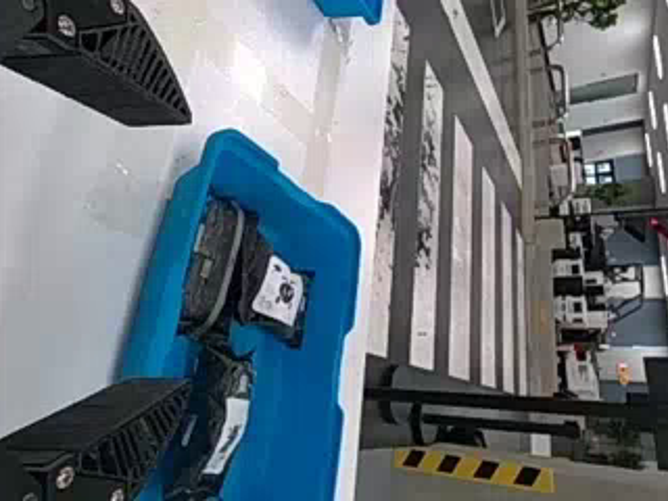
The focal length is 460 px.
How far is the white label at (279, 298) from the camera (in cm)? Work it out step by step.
Actual size: about 4.8 cm
Edge pixels: (272, 316), (290, 271)
Size in the image = sqrt((290 - 272)^2 + (316 - 271)^2) = 48 px
Depth = focal length * actual size / size in the image = 460 * 4.8 / 48 = 46.0 cm
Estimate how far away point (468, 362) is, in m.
3.811
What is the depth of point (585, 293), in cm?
913.3
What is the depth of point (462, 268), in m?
3.845
